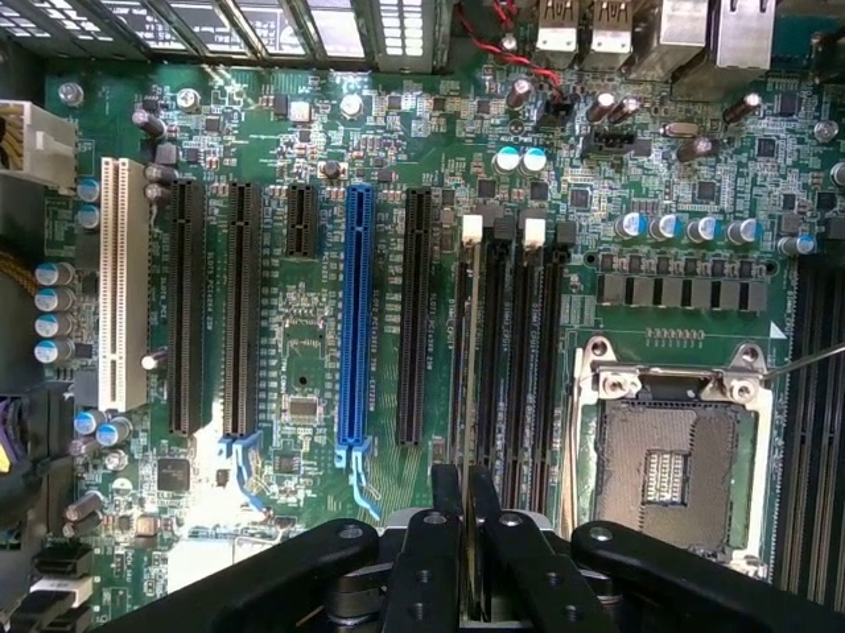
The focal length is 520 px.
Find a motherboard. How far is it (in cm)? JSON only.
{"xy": [350, 282], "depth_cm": 18.1}
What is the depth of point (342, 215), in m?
0.187
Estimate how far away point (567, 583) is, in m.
0.082
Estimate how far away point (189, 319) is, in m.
0.180
